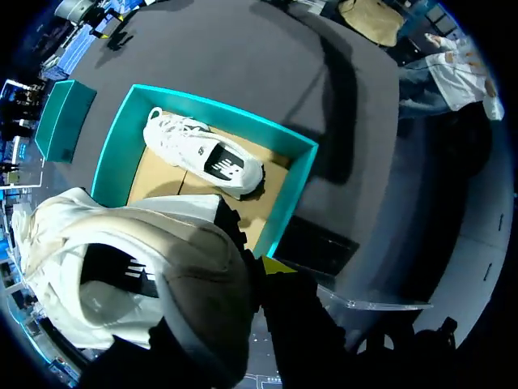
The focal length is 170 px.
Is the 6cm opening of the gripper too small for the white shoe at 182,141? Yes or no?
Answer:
Yes.
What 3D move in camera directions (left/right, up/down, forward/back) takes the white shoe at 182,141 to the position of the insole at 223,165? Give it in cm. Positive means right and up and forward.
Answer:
(6.9, -3.9, 4.6)
